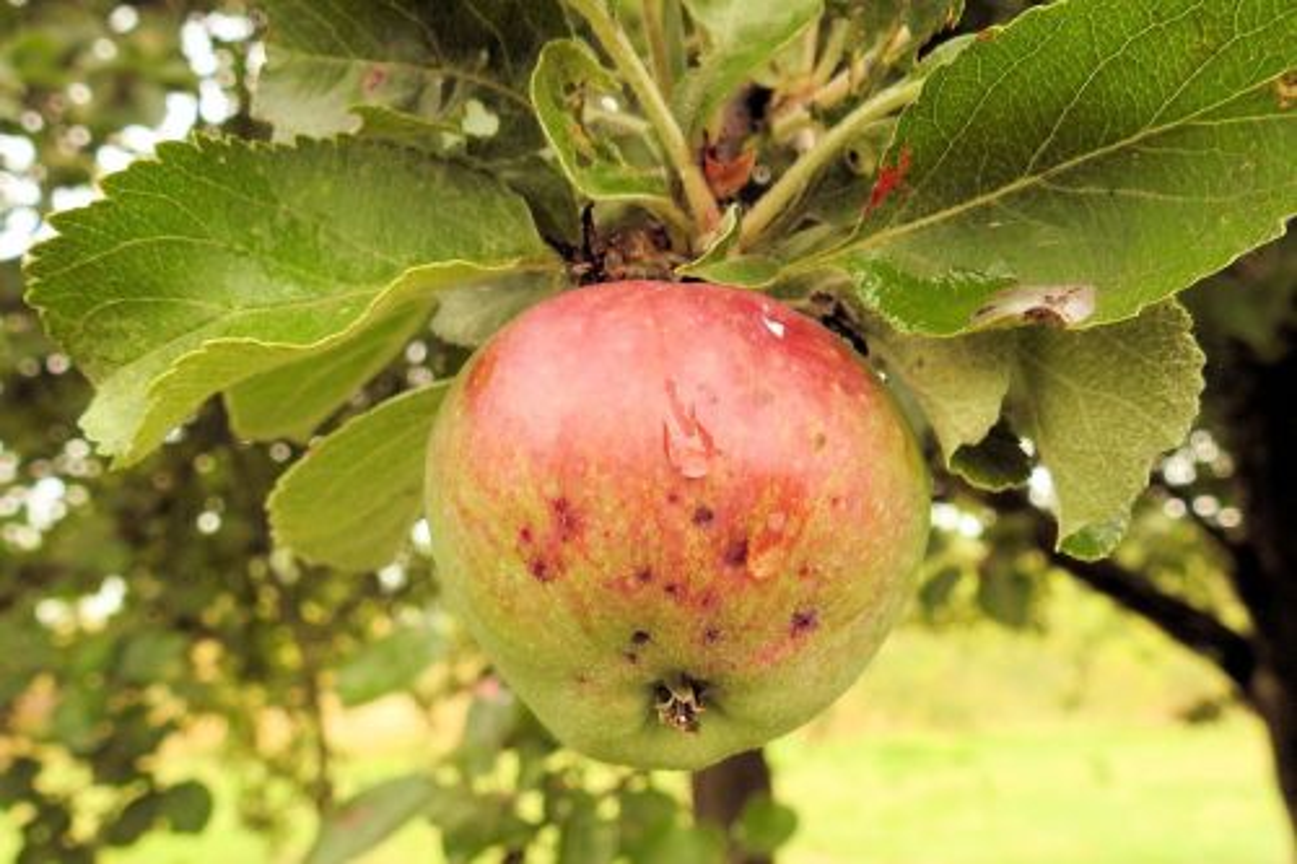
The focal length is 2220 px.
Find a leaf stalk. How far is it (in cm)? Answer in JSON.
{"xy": [821, 159], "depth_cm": 33.7}
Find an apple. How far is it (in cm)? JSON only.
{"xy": [673, 517], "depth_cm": 30.2}
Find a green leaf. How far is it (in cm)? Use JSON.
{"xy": [258, 265], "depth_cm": 32.4}
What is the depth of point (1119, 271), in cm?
30.9
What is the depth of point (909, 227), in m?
0.325
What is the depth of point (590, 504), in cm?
30.4
